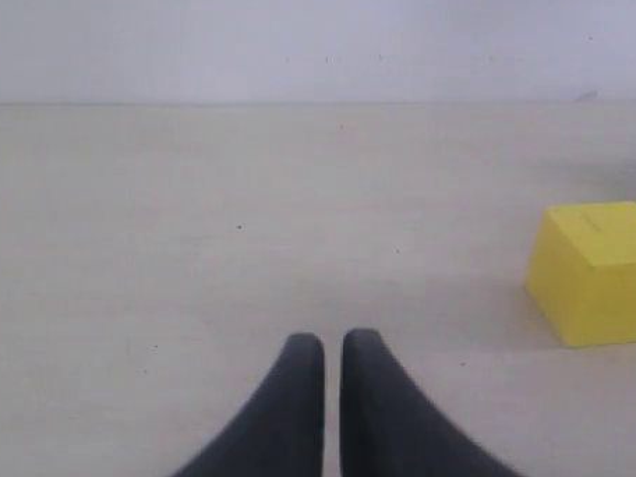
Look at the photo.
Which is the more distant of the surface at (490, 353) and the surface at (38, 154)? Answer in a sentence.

I think the surface at (38, 154).

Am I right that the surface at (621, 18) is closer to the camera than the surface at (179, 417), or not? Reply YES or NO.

NO.

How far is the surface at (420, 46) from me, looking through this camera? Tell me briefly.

65.3 centimetres from the camera.

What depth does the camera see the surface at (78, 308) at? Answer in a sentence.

The surface at (78, 308) sits about 40.6 centimetres away.

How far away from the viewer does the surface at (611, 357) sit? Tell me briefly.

About 38.6 centimetres from the camera.

